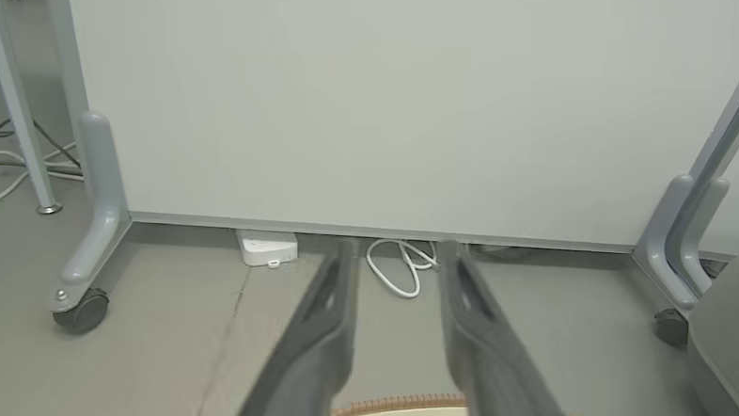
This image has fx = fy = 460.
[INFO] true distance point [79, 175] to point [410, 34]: 0.749m
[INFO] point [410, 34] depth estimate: 0.623m
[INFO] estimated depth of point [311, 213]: 0.778m
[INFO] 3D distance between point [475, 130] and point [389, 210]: 0.195m
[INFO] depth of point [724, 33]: 0.628m
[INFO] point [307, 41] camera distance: 0.627m
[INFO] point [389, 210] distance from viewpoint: 0.782m
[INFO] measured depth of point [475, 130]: 0.703m
